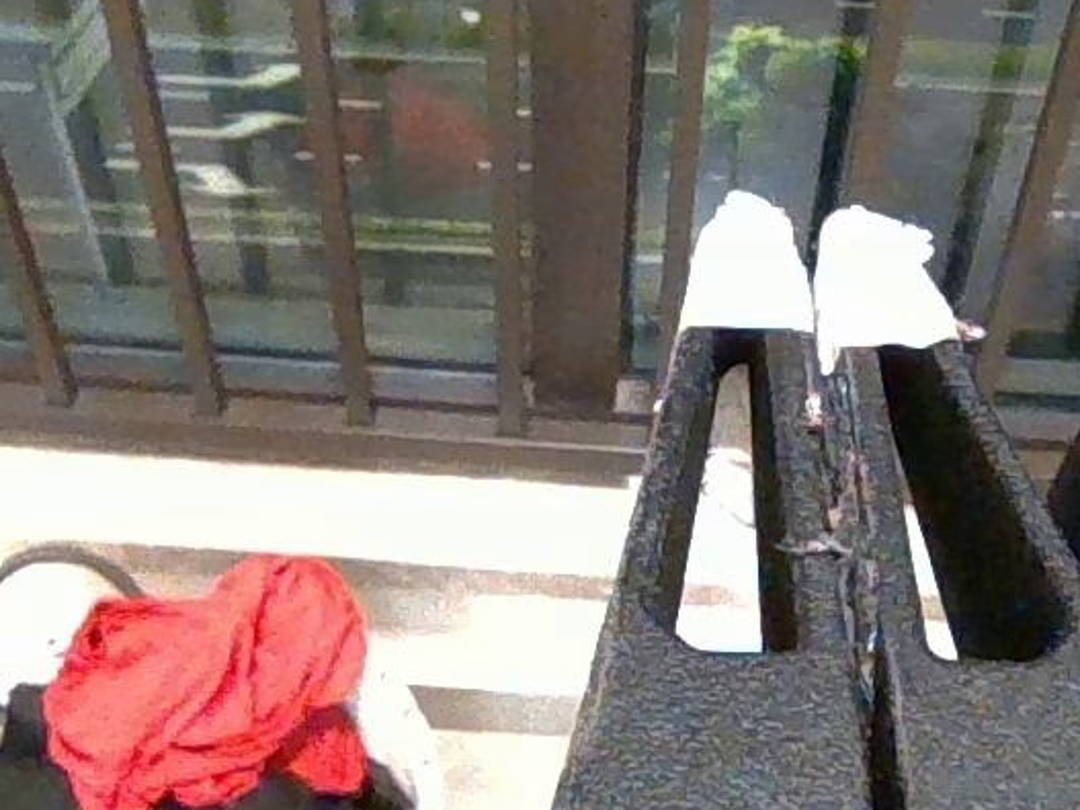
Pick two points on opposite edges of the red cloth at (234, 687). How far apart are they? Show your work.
True size ≈ 20.4 cm
Endpoints: (49, 722), (361, 664)
Apparent size = √((361 - 49)² + (722 - 664)²) = 317 px
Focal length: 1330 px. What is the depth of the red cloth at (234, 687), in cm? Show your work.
Distance = focal length · true size / apparent size = 1330 · 20.4 / 317 = 85.6 cm
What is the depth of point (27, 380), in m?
1.188
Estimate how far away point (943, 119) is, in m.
0.953
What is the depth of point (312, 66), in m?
0.963
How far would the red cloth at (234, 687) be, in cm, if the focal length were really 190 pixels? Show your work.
Distance = focal length · true size / apparent size = 190 · 20.4 / 317 = 12.2 cm
